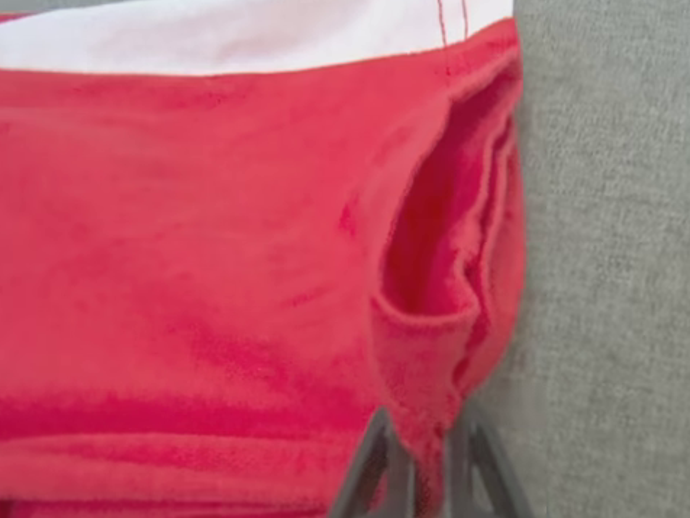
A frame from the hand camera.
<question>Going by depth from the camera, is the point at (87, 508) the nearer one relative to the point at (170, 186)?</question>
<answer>Yes.</answer>
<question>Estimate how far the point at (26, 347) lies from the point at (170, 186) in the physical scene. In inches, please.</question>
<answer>1.7</answer>
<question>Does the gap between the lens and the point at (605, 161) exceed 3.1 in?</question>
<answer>Yes.</answer>
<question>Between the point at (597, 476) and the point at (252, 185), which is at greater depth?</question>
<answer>point at (252, 185)</answer>
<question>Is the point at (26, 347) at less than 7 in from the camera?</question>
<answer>Yes.</answer>
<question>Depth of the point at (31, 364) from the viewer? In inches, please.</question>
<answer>5.4</answer>
